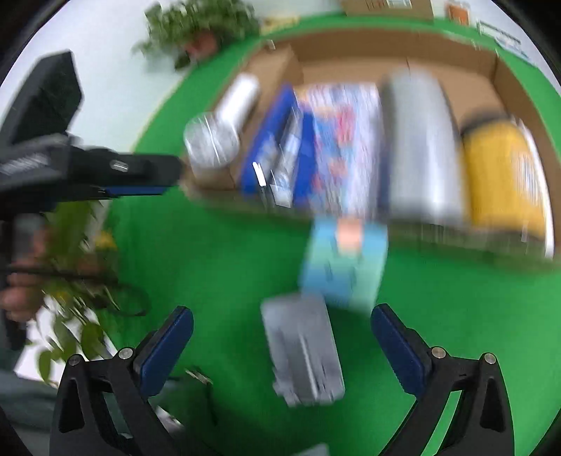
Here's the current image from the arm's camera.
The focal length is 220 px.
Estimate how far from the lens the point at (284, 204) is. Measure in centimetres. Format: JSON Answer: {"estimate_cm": 19.2}
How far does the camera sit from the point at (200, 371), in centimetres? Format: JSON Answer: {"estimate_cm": 23.7}
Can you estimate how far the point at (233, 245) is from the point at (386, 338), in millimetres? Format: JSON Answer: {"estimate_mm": 213}
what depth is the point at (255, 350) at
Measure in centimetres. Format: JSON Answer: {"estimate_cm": 22.0}
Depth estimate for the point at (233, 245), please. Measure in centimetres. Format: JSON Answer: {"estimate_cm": 26.7}
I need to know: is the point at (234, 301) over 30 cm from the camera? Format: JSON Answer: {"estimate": false}
